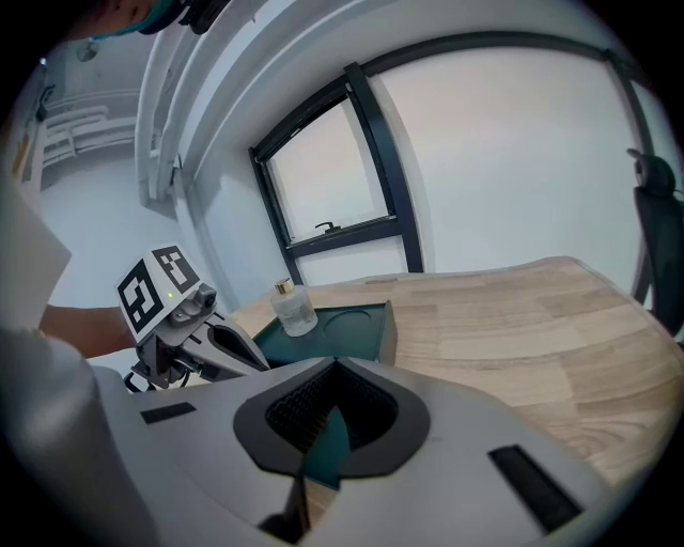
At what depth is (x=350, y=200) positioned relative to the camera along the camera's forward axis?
2.782 feet

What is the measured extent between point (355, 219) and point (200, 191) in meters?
1.371

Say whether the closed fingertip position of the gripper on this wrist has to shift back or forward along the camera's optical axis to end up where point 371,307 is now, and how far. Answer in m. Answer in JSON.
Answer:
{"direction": "forward", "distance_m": 0.177}

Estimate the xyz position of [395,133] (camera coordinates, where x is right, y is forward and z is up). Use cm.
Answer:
(25.1, 59.6, 66.3)

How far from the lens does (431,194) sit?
25.90 inches

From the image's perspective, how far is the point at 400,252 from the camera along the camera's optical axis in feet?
2.705

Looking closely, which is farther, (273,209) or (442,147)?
(273,209)

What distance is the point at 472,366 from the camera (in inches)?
6.74

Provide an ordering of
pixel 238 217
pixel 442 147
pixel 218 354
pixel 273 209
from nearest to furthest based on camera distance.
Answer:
pixel 218 354 < pixel 442 147 < pixel 238 217 < pixel 273 209

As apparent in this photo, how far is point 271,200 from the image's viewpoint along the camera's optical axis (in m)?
1.028

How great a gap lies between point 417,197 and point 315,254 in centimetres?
70.7

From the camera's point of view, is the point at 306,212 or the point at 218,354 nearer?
the point at 218,354

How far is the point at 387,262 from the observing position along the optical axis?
2.889ft

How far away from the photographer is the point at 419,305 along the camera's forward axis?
1.165ft

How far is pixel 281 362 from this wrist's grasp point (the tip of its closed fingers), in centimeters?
15.2

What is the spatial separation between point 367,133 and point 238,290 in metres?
1.458

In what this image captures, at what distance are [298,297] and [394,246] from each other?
690 millimetres

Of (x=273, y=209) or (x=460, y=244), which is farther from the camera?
(x=273, y=209)

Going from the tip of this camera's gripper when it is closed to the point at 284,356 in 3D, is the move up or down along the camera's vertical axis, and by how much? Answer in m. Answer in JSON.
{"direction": "down", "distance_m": 0.071}

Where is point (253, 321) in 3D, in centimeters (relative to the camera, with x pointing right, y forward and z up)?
(-32.8, 54.6, -17.4)

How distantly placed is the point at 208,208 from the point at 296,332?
1.438 meters

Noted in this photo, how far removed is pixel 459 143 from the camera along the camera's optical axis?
0.500m

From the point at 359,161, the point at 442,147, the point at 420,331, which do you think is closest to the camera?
the point at 420,331

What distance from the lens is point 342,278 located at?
1.060 m

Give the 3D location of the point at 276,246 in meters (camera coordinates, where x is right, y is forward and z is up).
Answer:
(-0.472, 1.101, 0.201)

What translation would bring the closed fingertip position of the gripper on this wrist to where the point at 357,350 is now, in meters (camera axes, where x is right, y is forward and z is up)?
(0.026, 0.090, -0.045)

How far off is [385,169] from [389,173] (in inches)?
1.08
